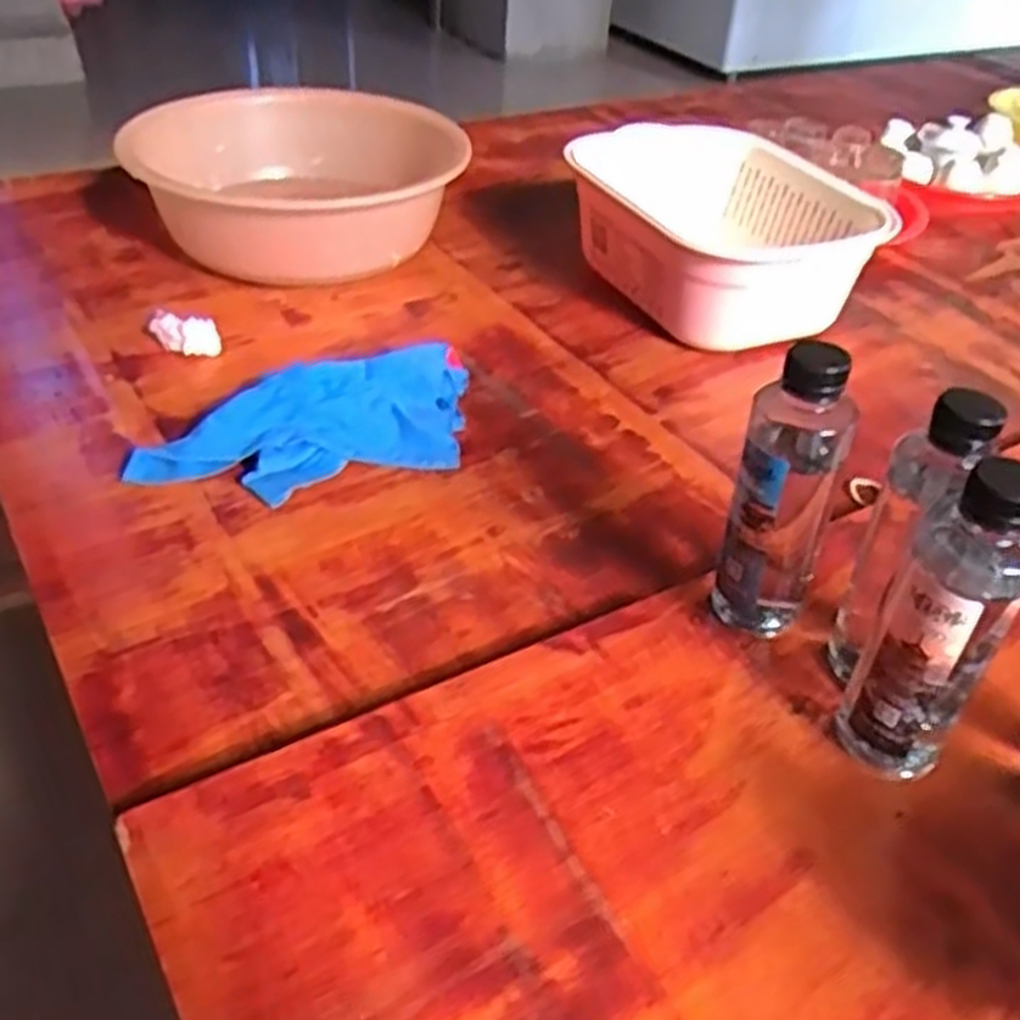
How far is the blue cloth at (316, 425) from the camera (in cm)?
73.2
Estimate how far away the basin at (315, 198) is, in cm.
101.3
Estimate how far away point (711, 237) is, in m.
0.889
